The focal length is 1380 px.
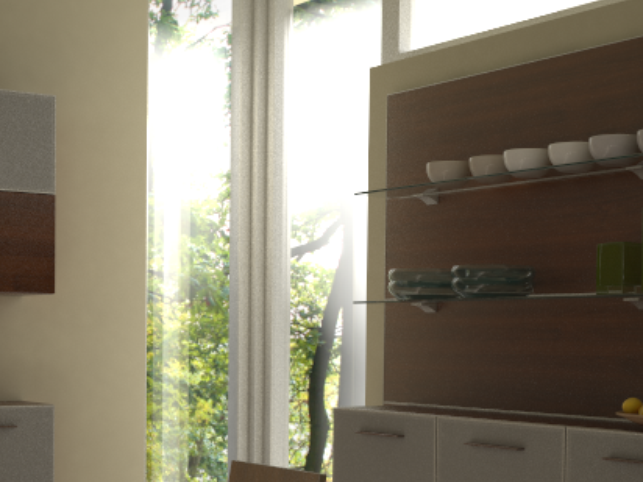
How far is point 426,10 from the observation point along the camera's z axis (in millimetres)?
5630

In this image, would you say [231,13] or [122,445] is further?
[231,13]

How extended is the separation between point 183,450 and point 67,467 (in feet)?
2.08

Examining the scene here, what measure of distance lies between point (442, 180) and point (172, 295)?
184cm

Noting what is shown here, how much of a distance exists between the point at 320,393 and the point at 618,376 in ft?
6.39

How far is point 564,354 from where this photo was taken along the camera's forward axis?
4.65 meters

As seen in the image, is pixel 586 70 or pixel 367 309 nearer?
pixel 586 70

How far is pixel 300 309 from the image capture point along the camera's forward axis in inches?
247

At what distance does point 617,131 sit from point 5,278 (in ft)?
7.87

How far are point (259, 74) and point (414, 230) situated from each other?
1542 millimetres

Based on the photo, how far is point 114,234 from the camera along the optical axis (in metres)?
6.04

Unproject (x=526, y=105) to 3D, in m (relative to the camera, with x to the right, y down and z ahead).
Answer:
(0.71, -0.47, 4.88)

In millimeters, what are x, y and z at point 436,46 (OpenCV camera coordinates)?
(449, -758, 5539)

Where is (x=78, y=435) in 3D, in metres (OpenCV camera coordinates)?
(-1.04, 0.84, 5.89)

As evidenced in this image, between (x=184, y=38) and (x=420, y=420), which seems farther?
(x=184, y=38)

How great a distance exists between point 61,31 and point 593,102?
96.0 inches

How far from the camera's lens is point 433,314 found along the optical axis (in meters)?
5.24

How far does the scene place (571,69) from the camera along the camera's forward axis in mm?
4702

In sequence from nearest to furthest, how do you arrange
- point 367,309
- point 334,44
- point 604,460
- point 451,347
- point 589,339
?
1. point 604,460
2. point 589,339
3. point 451,347
4. point 367,309
5. point 334,44

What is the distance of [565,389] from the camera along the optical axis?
463 cm

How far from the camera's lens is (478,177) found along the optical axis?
4.67 meters

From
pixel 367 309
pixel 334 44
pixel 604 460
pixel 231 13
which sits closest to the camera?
pixel 604 460

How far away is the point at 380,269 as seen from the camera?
5599 millimetres
